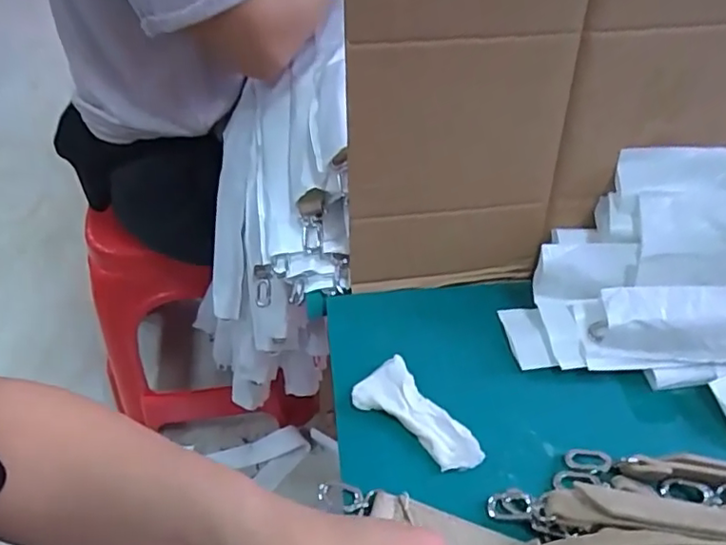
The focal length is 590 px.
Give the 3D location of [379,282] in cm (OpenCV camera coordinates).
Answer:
(1.4, 0.9, 50.3)

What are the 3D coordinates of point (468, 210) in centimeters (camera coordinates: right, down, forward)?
(8.6, -5.0, 47.7)

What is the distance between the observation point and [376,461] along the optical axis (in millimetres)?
405

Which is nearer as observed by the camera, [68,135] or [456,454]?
[456,454]

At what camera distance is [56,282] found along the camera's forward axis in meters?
1.910

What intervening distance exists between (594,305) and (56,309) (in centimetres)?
192.1

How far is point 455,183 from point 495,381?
157 mm

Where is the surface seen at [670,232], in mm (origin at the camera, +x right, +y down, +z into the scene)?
(228, -30, 436)

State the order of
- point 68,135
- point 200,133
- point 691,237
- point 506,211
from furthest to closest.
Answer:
1. point 68,135
2. point 200,133
3. point 506,211
4. point 691,237

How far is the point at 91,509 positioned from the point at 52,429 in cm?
4.8

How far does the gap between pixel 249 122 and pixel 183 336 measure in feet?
3.004

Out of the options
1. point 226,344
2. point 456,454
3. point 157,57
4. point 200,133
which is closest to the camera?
point 456,454

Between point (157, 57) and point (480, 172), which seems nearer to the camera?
point (480, 172)

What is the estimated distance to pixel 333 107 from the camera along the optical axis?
54.5 centimetres

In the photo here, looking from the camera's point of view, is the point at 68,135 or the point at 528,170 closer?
the point at 528,170

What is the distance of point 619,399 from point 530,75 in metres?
0.244

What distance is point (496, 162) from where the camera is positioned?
0.460 m

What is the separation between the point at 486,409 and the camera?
1.392 feet

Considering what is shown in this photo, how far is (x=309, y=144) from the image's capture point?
0.537 m

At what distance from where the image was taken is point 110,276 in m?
0.926

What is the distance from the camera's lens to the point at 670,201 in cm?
43.6

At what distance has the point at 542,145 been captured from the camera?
45.6cm

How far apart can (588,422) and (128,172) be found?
2.176ft
